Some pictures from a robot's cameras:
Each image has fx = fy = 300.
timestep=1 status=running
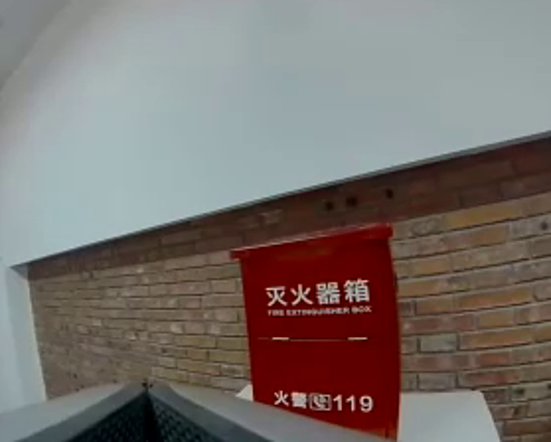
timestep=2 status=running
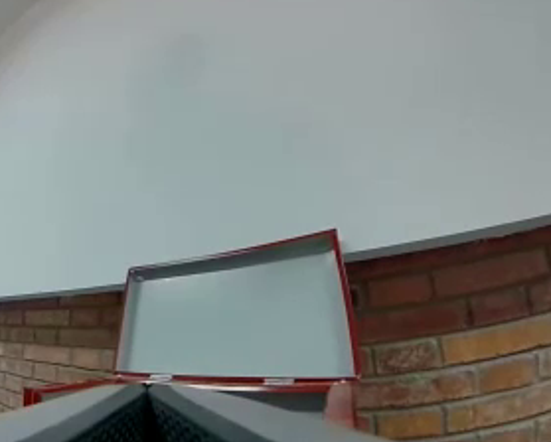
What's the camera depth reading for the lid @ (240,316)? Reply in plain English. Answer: 43.0cm or so.
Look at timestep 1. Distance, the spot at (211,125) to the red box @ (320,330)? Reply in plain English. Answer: Just about 78.6cm.
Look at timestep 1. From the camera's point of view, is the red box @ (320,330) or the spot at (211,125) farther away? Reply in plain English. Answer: The farther one is the spot at (211,125).
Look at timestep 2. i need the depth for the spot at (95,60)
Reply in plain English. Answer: It's about 75.6cm away.
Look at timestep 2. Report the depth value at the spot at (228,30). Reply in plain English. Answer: Estimated at 64.4cm.
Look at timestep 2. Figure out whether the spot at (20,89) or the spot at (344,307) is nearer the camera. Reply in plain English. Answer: The spot at (344,307).
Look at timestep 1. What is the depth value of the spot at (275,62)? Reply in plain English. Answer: The spot at (275,62) sits about 98.3cm away.
